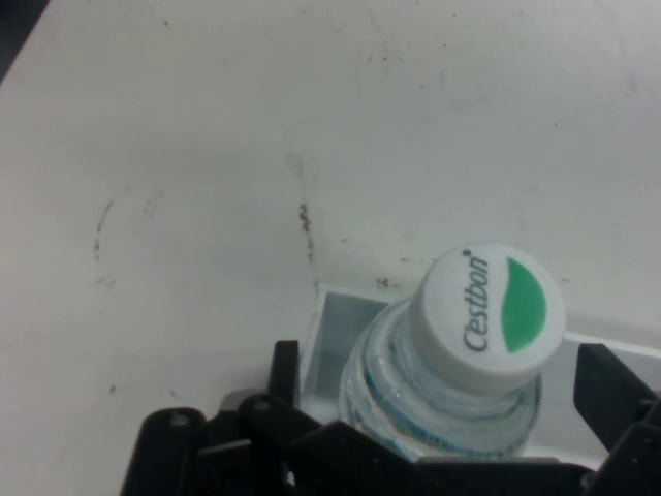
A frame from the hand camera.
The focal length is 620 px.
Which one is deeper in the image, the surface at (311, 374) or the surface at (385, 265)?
the surface at (385, 265)
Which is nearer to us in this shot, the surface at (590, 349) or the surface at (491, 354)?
the surface at (491, 354)
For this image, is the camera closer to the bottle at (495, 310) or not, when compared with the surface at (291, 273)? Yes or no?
yes
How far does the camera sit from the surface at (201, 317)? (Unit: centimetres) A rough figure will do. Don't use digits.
thirty-four centimetres
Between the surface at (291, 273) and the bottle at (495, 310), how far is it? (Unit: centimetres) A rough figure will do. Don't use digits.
twenty-two centimetres
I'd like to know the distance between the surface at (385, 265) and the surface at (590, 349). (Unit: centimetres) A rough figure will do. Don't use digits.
nineteen centimetres
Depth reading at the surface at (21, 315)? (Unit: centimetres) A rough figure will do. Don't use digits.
thirty-four centimetres
